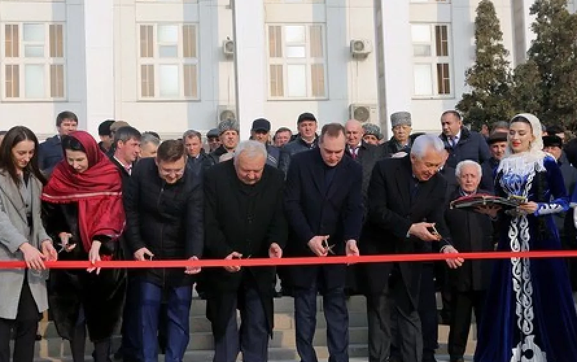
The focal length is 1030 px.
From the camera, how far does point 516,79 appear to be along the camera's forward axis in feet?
68.1

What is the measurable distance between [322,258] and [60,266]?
217 centimetres

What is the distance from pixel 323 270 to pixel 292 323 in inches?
97.6

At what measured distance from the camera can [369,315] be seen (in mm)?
9279

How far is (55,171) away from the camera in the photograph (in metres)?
8.42

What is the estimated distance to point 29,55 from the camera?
30136 millimetres

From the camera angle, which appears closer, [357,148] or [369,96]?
[357,148]

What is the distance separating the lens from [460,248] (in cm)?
1064

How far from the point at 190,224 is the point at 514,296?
2997mm

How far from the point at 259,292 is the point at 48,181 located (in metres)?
2.07

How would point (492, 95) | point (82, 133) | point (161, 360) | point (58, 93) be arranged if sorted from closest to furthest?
point (82, 133)
point (161, 360)
point (492, 95)
point (58, 93)

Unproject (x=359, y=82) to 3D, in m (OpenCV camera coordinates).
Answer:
(2.16, -3.01, 31.53)

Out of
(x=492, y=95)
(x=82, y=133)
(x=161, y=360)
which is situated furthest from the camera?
(x=492, y=95)

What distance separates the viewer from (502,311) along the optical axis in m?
9.33

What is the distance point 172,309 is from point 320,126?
21.7 metres

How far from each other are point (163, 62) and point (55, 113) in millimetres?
3527

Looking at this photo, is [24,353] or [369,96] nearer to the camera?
[24,353]

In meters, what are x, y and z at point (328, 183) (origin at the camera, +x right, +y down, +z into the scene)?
(0.35, 0.02, 9.13)

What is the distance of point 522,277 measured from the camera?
30.7 feet

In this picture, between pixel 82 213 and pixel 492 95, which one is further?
pixel 492 95

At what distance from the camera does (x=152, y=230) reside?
8.90 m

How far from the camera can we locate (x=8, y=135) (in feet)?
27.4

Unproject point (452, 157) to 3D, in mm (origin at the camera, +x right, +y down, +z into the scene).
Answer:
(1941, -280, 12294)
